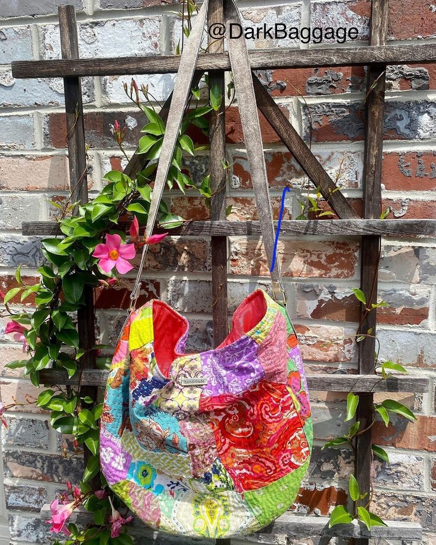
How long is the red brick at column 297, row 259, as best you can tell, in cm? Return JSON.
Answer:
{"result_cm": 19.9}
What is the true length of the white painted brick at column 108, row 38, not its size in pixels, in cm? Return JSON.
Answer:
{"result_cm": 18.5}
